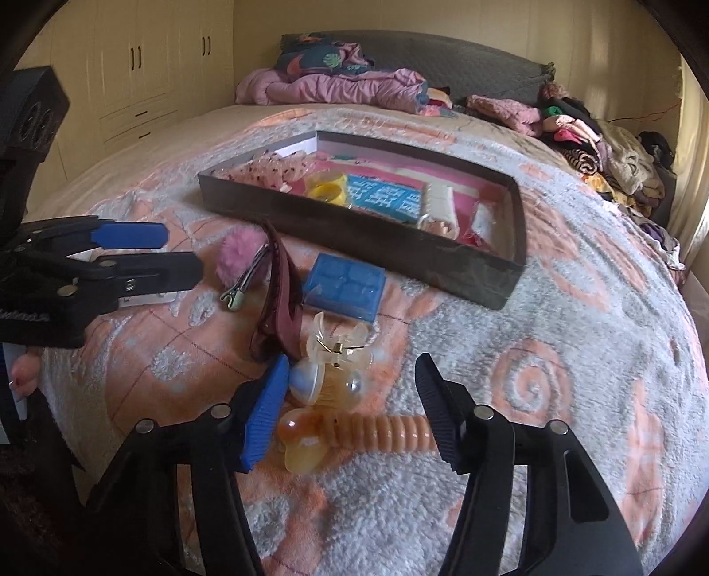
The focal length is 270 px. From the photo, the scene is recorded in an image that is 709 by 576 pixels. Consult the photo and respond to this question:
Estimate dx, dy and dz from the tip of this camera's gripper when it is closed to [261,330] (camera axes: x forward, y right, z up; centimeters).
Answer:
(0.2, -4.7, 1.6)

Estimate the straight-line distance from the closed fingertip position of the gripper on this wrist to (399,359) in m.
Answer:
0.028

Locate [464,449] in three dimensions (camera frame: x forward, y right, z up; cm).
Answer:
(6.3, 3.2, -4.5)

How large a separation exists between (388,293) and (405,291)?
0.011 m

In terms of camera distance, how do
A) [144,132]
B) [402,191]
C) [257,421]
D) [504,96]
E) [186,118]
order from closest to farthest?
[257,421], [402,191], [504,96], [144,132], [186,118]

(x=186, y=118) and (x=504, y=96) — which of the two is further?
(x=186, y=118)

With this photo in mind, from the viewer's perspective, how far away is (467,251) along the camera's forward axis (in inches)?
5.93

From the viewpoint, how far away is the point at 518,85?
119.3cm

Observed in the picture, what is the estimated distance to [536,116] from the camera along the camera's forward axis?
1.092m

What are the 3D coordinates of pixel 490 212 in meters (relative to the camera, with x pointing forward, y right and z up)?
(0.229, 0.132, 0.075)

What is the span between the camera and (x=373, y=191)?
0.900 feet

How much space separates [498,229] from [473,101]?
1754 millimetres

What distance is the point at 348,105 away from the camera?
3.577 feet

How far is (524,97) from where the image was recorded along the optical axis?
4.007 ft

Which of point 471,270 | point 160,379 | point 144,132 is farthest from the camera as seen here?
point 144,132

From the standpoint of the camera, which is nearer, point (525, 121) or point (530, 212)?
point (530, 212)

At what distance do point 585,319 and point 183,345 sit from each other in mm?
283

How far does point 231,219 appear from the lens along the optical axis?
9.01 inches

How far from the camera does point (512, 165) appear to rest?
0.484 m

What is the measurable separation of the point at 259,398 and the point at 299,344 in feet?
0.187

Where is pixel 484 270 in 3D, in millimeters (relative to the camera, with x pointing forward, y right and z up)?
(152, 81, 13)

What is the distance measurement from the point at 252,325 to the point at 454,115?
142.5 cm

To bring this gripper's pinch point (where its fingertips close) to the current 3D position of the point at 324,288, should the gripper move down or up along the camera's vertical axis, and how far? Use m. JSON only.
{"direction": "up", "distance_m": 0.038}

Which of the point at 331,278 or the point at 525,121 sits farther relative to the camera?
the point at 525,121

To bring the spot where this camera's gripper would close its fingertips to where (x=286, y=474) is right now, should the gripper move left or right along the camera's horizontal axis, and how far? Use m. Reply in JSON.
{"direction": "left", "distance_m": 0.030}

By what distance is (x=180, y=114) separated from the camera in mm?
1705

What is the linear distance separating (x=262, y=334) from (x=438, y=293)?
0.371 ft
